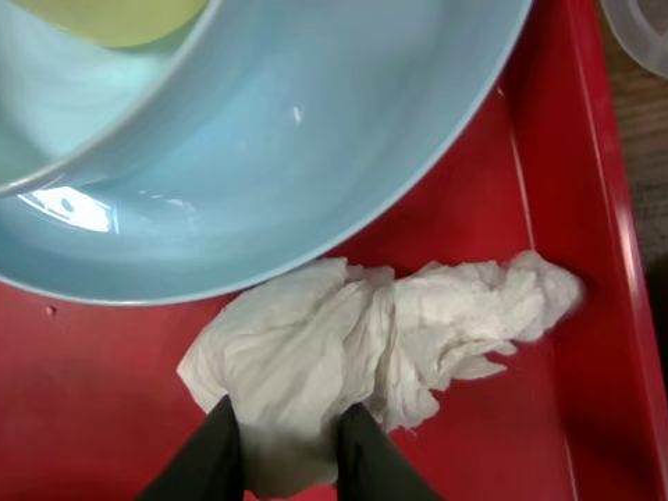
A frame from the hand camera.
(1) How much distance separates the camera from the light blue plate located at (308, 153) (millimetres)? Roughly is fine. Tell me briefly.
Solution: Roughly 116 millimeters from the viewpoint.
(2) camera to the surface at (144, 448) distance pls
I need it in millimetres. Roughly is fine. Tell me briefly.
Solution: Close to 120 millimeters.
(3) Roughly how far is the surface at (258, 142) from the surface at (144, 448) in the actual scene (millimetres)? Roughly is fine. Tell me briefly.
Solution: Roughly 89 millimeters.
(4) Along the viewing direction, how far away is the surface at (510, 298) (millimetres)? Roughly is fine. Tell me briefly.
Solution: 103 millimeters or so.
(5) Camera-to-surface at (112, 75) range (millimetres)? Roughly is fine. Tell me briefly.
Solution: Close to 115 millimeters.
(6) How far is the crumpled white napkin located at (377, 334) from where the picture was taken (millimetres)? Roughly is fine. Tell me briefly.
Solution: Roughly 98 millimeters.
(7) What distance is the surface at (387, 248) from the camera at (millimetres)? Roughly is fine. Tell me briefly.
Solution: The camera is 118 millimeters from the surface at (387, 248).
(8) i need the depth for the surface at (258, 142)
I need it in millimetres. Roughly is fine. Tell me briefly.
Solution: I'd say 117 millimeters.
